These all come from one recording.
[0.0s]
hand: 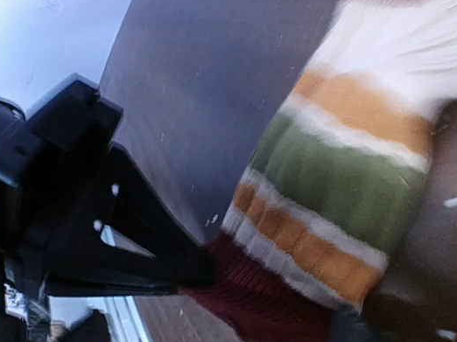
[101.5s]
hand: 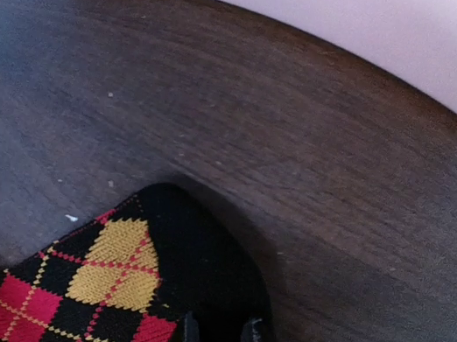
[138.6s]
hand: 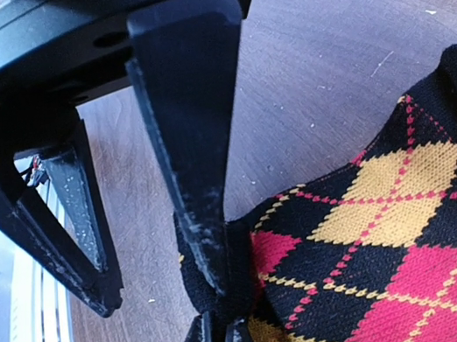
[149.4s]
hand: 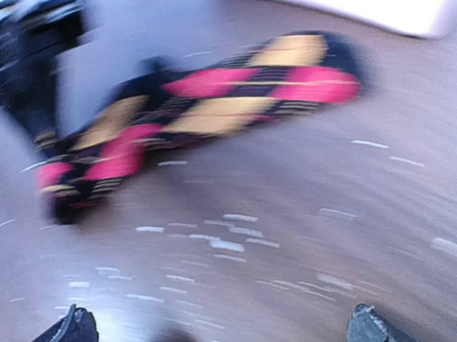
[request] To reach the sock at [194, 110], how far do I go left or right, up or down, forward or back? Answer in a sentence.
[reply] It's 1.5 cm to the left, 4.9 cm up and 11.4 cm forward.
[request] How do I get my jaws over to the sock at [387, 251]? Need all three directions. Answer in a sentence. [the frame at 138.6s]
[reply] I'd say 4.9 cm to the right, 3.5 cm up and 0.3 cm back.
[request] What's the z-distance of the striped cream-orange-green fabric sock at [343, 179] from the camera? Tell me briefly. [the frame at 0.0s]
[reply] Approximately 9.9 cm.
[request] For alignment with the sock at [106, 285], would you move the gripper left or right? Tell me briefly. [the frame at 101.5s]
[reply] I'd say left.
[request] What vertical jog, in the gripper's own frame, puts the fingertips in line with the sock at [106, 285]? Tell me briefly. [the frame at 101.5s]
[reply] Estimate: 0.5 cm up.
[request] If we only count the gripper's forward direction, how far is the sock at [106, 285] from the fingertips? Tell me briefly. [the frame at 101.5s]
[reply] Approximately 1.4 cm.
